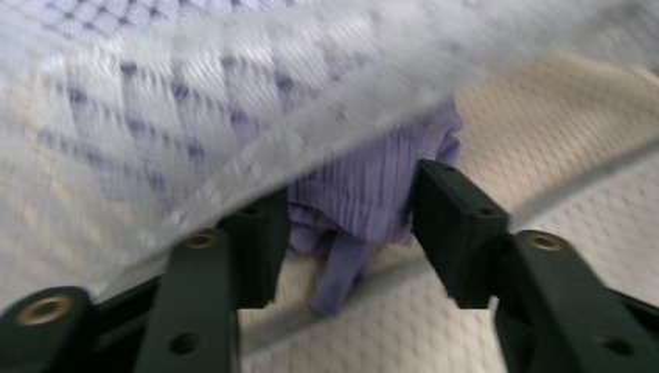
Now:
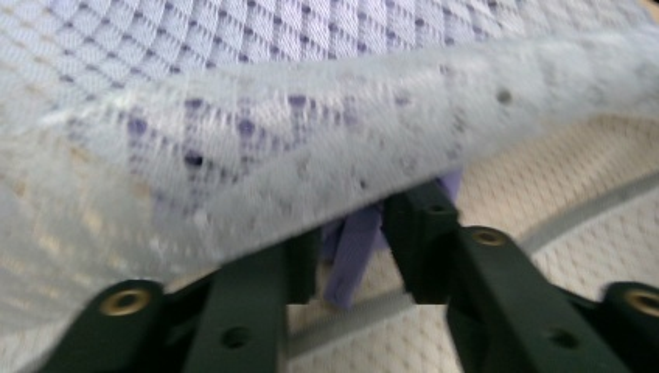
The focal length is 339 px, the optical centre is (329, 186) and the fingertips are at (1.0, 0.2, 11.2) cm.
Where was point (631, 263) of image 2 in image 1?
[615, 234]
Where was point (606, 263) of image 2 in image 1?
[592, 235]
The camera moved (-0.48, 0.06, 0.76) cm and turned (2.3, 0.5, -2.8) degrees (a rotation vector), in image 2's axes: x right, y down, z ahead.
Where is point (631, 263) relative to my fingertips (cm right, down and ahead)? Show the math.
In image 1: (615, 234)
Lens distortion: small
With the camera's turn undone = (615, 234) rotated by (-2.3, -0.5, 2.8) degrees = (609, 261)
Disparity in x = 609 - 631 = -22 px
Pixels from centre = 609 - 329 = 280 px
Depth = (focal length · move right - pixels from centre · move ahead) / disparity = (339 · (-0.48) - 280 · 0.76) / (-22) = (-162.72 - 212.8) / (-22) = -375.52 / (-22) = 17.1 cm
Right of the camera ≈ 15.4 cm
Down from the camera ≈ 3.9 cm
Offset = (right, down, depth) - fingertips = (15.4, 3.9, 17.1) - (1.0, 0.2, 11.2) = (14.4, 3.7, 5.9) cm
Between the fingers? no
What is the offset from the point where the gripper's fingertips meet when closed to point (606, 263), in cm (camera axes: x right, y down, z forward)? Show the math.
In image 1: (592, 235)
Lens distortion: small
With the camera's turn undone = (592, 235) rotated by (-2.3, -0.5, 2.8) degrees = (586, 261)
Disparity in x = 586 - 606 = -20 px
Pixels from centre = 586 - 329 = 257 px
Depth = (focal length · move right - pixels from centre · move ahead) / disparity = (339 · (-0.48) - 257 · 0.76) / (-20) = (-162.72 - 195.32) / (-20) = -358.04 / (-20) = 17.9 cm
Right of the camera ≈ 14.8 cm
Down from the camera ≈ 4.1 cm
Offset = (right, down, depth) - fingertips = (14.8, 4.1, 17.9) - (1.0, 0.2, 11.2) = (13.8, 3.9, 6.7) cm
Between the fingers? no
